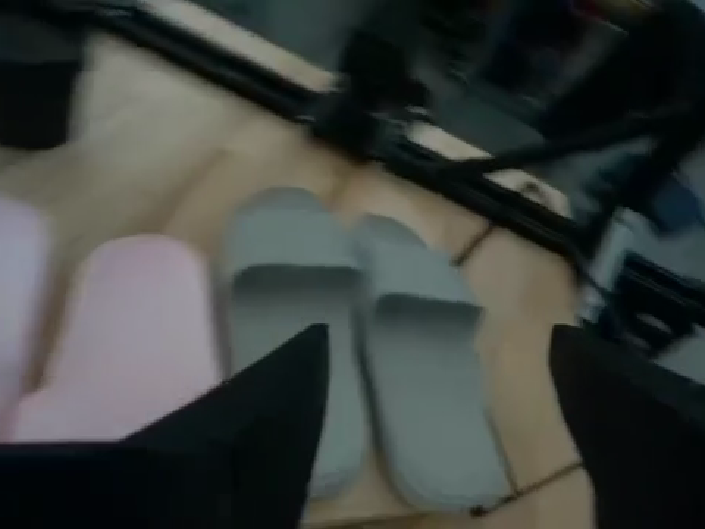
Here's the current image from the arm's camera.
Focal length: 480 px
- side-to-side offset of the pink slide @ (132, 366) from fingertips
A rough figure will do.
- About 16 centimeters left, I think.
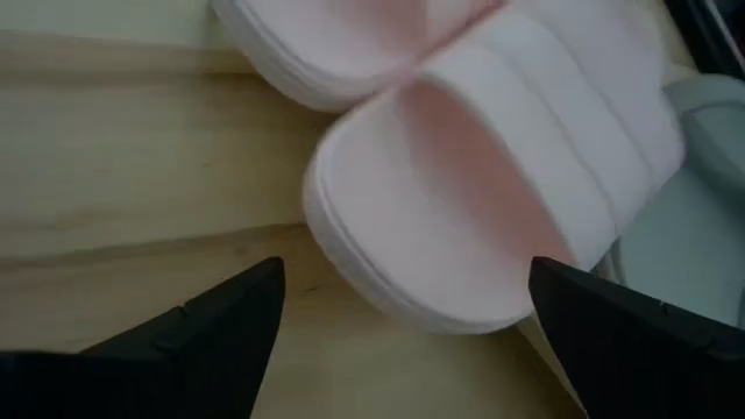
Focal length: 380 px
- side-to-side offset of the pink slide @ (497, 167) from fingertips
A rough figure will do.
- About 3 centimeters right, I think.
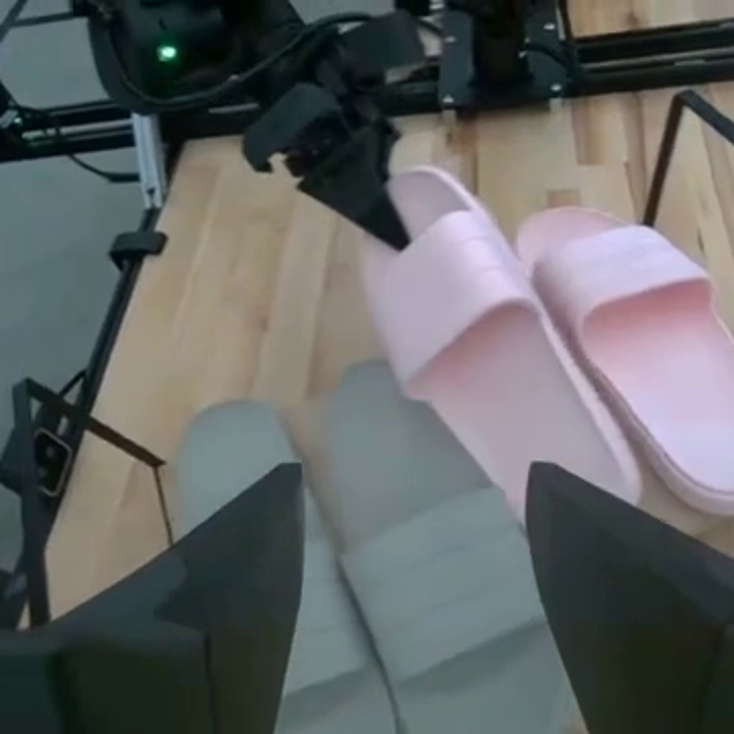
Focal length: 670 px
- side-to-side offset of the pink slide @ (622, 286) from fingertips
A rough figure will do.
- About 16 centimeters right, I think.
